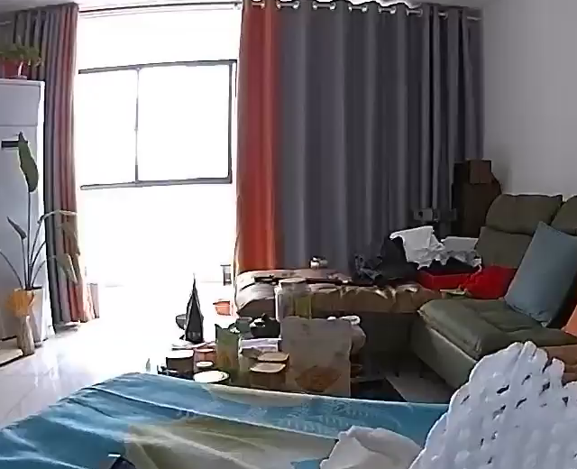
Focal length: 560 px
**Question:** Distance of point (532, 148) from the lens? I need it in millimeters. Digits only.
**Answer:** 3066

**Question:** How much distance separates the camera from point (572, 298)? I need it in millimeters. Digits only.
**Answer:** 1933

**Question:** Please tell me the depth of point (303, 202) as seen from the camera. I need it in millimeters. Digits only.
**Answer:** 3760

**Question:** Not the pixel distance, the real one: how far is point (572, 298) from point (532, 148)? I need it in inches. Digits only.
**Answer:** 55.7

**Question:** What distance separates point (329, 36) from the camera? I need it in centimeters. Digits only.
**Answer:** 369.7

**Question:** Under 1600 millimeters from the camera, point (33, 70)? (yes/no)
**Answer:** no

